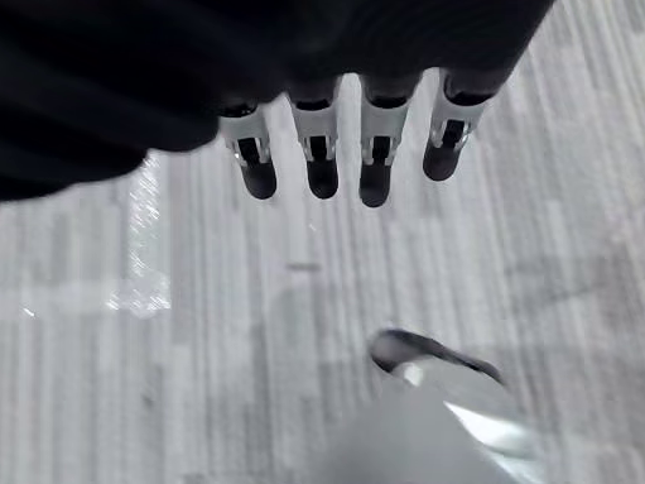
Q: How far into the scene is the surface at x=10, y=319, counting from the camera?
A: 74.5 centimetres.
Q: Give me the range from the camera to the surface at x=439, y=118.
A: 13.4 centimetres.
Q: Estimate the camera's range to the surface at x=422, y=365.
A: 37.9 centimetres.
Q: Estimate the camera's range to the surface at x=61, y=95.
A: 9.3 centimetres.
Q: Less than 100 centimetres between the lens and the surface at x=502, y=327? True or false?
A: True.
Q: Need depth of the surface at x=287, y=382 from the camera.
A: 62.4 centimetres.
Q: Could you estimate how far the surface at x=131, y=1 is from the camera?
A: 7.7 centimetres.
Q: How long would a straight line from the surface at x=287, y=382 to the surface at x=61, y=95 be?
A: 59.0 centimetres.
